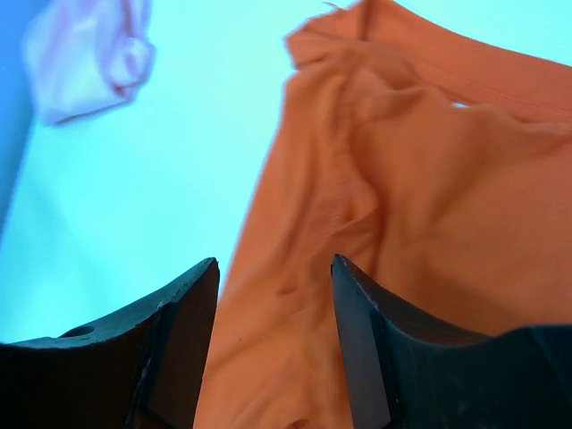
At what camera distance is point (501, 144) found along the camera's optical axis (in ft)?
0.51

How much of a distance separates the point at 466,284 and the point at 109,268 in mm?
360

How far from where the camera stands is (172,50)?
353mm

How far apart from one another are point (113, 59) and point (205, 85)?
0.12m

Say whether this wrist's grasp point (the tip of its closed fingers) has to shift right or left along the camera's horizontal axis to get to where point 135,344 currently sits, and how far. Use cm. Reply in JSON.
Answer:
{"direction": "left", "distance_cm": 2.4}

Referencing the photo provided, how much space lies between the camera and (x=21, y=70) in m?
0.52

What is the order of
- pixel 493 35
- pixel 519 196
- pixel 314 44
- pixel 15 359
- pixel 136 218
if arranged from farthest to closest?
pixel 136 218, pixel 314 44, pixel 493 35, pixel 519 196, pixel 15 359

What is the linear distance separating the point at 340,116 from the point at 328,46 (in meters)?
0.05

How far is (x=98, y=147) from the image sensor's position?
433 mm

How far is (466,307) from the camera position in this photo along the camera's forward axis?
162mm

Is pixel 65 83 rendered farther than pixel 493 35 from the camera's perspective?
Yes

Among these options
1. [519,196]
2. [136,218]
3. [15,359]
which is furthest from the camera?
[136,218]

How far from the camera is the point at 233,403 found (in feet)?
0.78

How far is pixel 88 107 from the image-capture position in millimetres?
415

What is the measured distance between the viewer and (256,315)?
9.15 inches

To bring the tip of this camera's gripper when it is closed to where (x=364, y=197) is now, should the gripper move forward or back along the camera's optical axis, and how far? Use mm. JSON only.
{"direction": "forward", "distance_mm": 44}

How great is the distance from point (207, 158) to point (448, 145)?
19.9cm

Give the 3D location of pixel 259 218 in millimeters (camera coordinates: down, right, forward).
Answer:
(1, -20, 249)

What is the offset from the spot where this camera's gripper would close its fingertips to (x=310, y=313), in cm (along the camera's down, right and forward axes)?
(3.6, 1.8, 5.4)

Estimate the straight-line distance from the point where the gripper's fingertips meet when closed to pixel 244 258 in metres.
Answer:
0.11

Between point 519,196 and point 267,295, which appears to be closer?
point 519,196

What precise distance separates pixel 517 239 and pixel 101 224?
0.41 meters

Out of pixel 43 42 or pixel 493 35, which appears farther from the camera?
pixel 43 42

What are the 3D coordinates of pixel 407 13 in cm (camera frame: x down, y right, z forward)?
(-11.5, 6.8, 19.8)

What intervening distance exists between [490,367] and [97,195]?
0.46m

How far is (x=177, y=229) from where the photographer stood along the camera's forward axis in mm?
320

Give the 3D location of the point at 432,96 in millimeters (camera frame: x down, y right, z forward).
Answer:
(-59, 71, 172)
